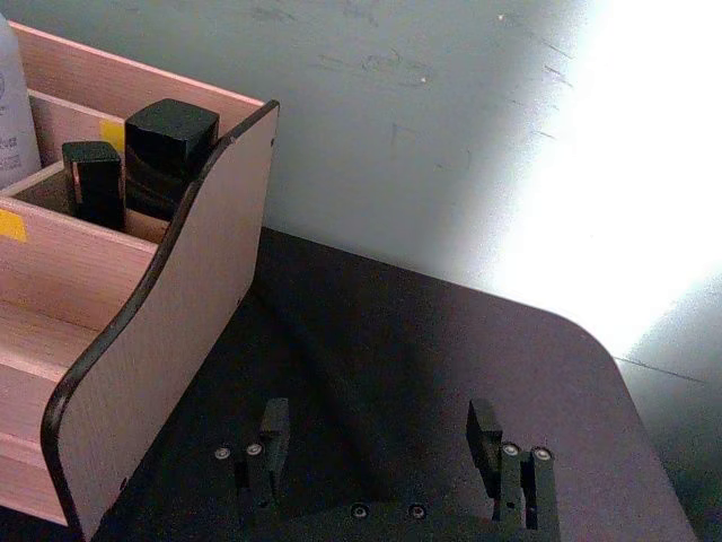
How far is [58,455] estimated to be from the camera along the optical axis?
14.0 cm

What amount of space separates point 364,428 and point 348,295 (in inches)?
4.59

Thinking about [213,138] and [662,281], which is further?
[662,281]

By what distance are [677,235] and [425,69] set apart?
0.829 feet

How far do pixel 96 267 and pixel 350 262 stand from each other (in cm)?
22.4

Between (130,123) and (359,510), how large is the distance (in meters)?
0.159

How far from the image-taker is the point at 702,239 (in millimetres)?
369

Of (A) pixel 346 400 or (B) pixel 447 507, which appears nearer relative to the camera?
(B) pixel 447 507

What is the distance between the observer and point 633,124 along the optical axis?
323 mm

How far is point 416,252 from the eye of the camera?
408mm

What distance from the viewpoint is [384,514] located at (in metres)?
0.102

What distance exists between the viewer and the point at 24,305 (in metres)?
0.213

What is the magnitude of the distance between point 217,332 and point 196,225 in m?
0.106

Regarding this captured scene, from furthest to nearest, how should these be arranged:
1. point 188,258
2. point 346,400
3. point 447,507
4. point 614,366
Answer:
point 614,366
point 346,400
point 447,507
point 188,258

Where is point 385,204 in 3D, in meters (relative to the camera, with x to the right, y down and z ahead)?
(0.023, -0.057, 0.385)

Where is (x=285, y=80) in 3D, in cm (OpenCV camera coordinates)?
(-5.5, -14.5, 33.6)

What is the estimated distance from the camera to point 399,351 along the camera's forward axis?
12.54 inches

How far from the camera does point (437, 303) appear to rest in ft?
1.225

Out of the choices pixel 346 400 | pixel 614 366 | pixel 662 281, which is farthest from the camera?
pixel 662 281

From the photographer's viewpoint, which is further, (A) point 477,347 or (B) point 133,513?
(A) point 477,347

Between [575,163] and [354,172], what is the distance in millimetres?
175

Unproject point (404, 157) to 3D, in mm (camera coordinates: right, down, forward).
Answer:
(37, -92, 359)

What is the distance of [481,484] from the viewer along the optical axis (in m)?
0.253
